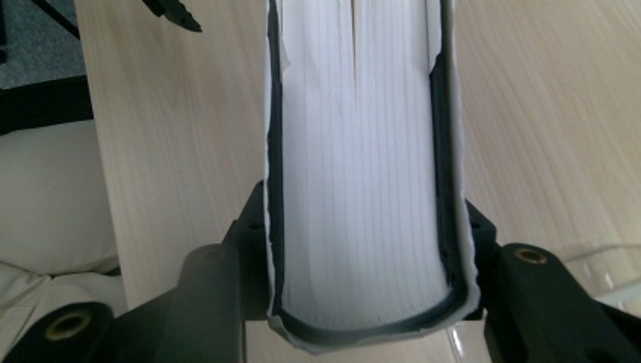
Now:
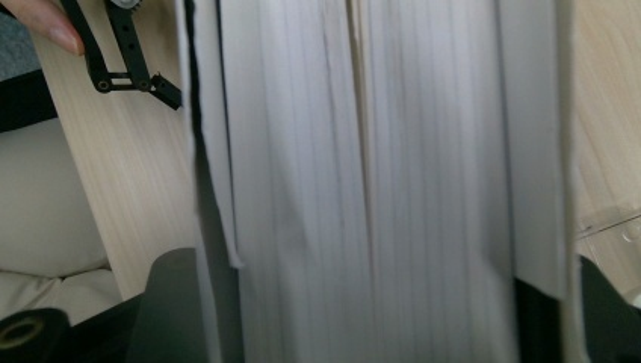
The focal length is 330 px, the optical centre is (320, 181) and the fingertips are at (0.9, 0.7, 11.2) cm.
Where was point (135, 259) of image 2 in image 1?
[145, 256]
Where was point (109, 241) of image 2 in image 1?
[121, 234]
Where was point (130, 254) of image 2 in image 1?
[141, 251]
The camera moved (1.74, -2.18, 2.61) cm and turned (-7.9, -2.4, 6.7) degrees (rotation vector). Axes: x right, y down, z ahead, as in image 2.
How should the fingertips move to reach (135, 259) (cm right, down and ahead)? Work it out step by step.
In image 1: (145, 256)
Lens distortion: small
Without the rotation = (145, 256) rotated by (7.9, 2.4, -6.7) degrees = (173, 226)
Disparity in x = 173 − 135 = 38 px
Pixels from centre = 173 − 320 = -147 px
Depth = (focal length × move right − pixels from centre × move ahead) / disparity = (330 × 1.74 − (-147) × 2.61) / 38 = (574.2 − (-383.67)) / 38 = 957.87 / 38 = 25.2 cm
Right of the camera = (x − centre x) × depth / focal length = (135 − 320) × 25.2 / 330 = -14.1 cm
Down from the camera = (y − centre y) × depth / focal length = (259 − 181) × 25.2 / 330 = 6.0 cm
From the fingertips = (right, down, depth) − fingertips = (-14.1, 6.0, 25.2) − (0.9, 0.7, 11.2) = (-15.0, 5.3, 14.0) cm
Between the fingers? no
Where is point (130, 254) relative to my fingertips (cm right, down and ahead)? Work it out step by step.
In image 1: (141, 251)
Lens distortion: small
Without the rotation = (141, 251) rotated by (7.9, 2.4, -6.7) degrees = (169, 222)
Disparity in x = 169 − 130 = 39 px
Pixels from centre = 169 − 320 = -151 px
Depth = (focal length × move right − pixels from centre × move ahead) / disparity = (330 × 1.74 − (-151) × 2.61) / 39 = (574.2 − (-394.11)) / 39 = 968.31 / 39 = 24.8 cm
Right of the camera ≈ -14.4 cm
Down from the camera ≈ 5.6 cm
From the fingertips = (right, down, depth) − fingertips = (-14.4, 5.6, 24.8) − (0.9, 0.7, 11.2) = (-15.3, 4.9, 13.6) cm
Between the fingers? no
